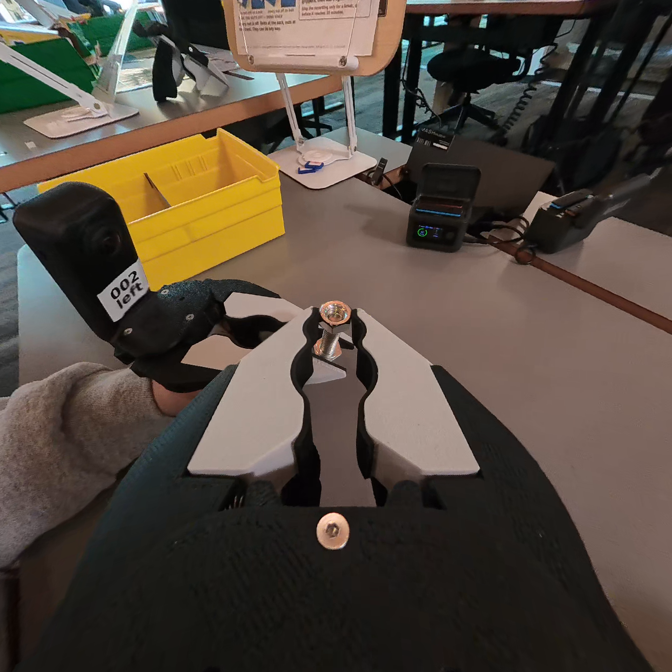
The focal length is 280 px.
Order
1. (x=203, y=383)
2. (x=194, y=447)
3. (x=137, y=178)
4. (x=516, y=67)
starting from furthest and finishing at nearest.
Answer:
(x=516, y=67)
(x=137, y=178)
(x=203, y=383)
(x=194, y=447)

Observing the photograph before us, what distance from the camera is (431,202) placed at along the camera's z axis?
0.378 metres

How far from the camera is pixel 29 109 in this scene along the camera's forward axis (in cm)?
68.2

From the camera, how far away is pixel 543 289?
0.340 metres

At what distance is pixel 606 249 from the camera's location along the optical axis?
0.373 meters

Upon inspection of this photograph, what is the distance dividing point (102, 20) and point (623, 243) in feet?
6.279

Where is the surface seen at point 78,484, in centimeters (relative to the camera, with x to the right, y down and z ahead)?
(-20.6, 11.9, 22.5)

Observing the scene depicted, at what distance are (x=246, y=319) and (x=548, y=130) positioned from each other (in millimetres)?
2095

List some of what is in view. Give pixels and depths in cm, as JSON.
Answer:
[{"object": "bolt shaft", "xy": [327, 340], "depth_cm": 16.1}, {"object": "nut", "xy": [334, 313], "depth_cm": 15.1}, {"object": "yellow divided bin", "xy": [203, 218], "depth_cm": 35.5}]

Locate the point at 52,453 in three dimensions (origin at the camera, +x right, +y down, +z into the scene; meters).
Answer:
(-0.215, 0.089, 0.213)

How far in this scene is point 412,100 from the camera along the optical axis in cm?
202.4

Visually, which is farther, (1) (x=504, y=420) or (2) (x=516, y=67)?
(2) (x=516, y=67)

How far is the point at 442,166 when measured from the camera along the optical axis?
36.5cm

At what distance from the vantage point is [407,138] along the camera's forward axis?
219.8cm

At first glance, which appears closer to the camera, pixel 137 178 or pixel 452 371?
pixel 452 371

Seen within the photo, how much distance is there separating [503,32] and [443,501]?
195.5cm

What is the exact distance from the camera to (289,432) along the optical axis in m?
0.073

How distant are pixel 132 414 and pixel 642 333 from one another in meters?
0.493
